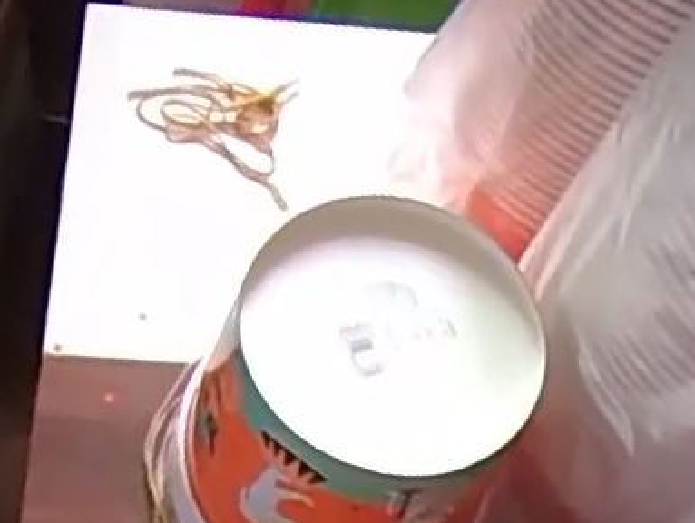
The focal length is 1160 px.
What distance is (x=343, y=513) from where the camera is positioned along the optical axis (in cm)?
47.8

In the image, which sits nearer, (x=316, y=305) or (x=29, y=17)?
(x=316, y=305)

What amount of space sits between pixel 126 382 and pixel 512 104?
27.1 cm

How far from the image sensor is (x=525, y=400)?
0.478 m

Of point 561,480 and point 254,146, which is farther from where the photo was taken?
point 254,146

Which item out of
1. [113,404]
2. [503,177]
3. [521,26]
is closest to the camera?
[521,26]

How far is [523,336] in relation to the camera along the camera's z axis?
19.43 inches

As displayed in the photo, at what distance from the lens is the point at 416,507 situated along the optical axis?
473 millimetres

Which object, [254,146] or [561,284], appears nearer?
[561,284]

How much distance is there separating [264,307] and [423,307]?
0.227 feet

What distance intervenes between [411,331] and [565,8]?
15.9cm

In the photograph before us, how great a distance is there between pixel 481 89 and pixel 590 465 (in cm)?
20.4

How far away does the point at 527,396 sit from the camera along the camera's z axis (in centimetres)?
47.9

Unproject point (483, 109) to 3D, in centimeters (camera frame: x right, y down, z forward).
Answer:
(6.9, -7.7, 59.6)

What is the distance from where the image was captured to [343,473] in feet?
1.476

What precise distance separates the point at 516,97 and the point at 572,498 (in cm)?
19.2

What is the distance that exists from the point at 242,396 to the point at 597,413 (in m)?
0.142

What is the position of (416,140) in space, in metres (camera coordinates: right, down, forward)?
(0.038, -0.067, 0.647)

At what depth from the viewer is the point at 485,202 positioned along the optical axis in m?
0.615

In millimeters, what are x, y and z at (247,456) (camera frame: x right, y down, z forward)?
(-42, 83, 490)

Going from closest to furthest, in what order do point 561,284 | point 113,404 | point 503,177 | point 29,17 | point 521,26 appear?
1. point 561,284
2. point 521,26
3. point 503,177
4. point 113,404
5. point 29,17

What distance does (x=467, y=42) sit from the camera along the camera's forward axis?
589 mm

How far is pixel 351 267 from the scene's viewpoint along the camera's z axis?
1.671ft
